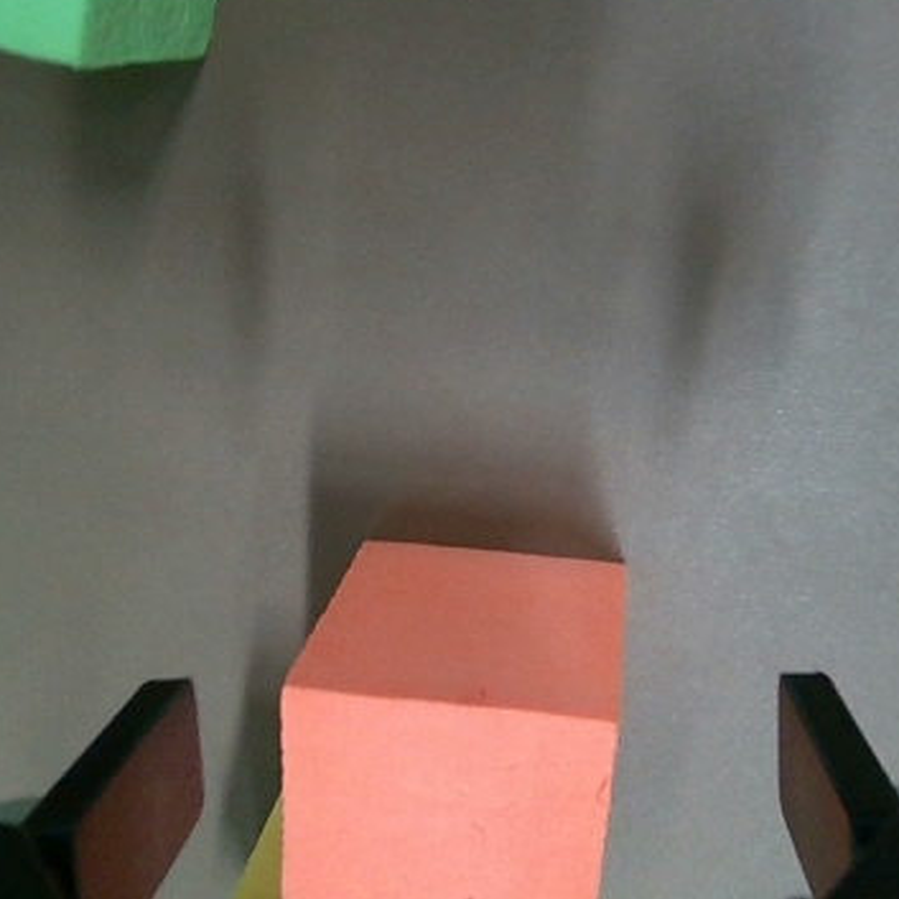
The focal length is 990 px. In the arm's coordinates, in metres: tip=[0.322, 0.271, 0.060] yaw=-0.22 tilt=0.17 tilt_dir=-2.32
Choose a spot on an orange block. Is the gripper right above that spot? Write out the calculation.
Orange block: at (457, 683)
Going straight down, the gripper lands at: (529, 520)
Gap right in the picture ≈ -0.007 m
Gap up in the picture ≈ -0.008 m
Picture right, in the arm's axes = (cos(yaw), sin(yaw)) = (cos(-0.22), sin(-0.22)) = (0.976, -0.218)
Picture up, in the arm's axes = (-sin(yaw), cos(yaw)) = (0.218, 0.976)
Move = gap right × picture right + gap up × picture up = -0.007 × (0.976, -0.218) + (-0.008) × (0.218, 0.976) = (-0.009, -0.006) m
New position = tip + move = (0.322, 0.271) + (-0.009, -0.006) = (0.313, 0.265) m
Distance to move = √((-0.009)² + (-0.006)²) = 0.011 m
Lined up (within 0.02 m)? 0.011 < 0.02, so yes
